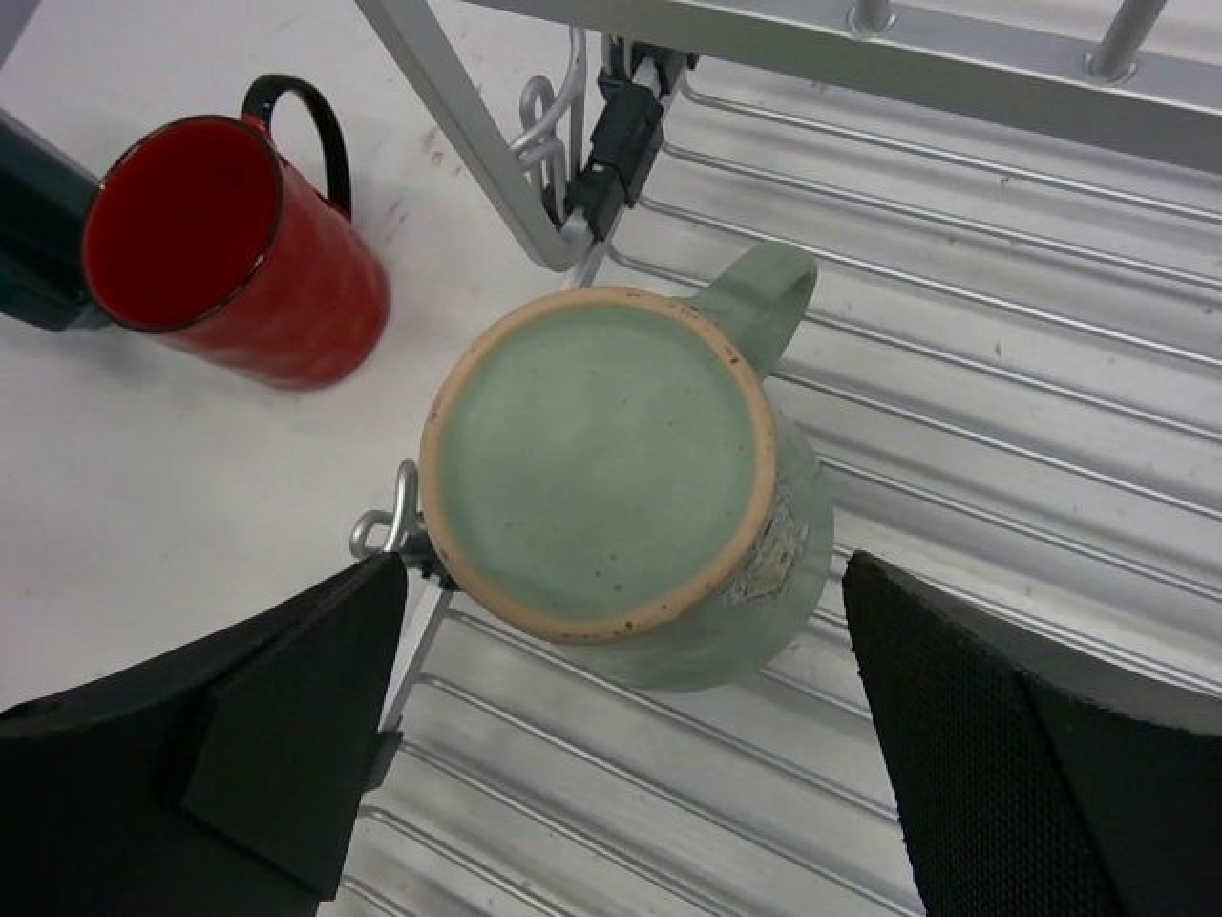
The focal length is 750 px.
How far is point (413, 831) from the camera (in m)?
0.290
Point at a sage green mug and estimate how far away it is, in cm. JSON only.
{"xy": [621, 497], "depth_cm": 14.4}
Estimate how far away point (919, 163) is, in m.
0.307
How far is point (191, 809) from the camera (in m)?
0.082
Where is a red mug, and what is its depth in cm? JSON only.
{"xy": [214, 249], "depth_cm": 31.9}
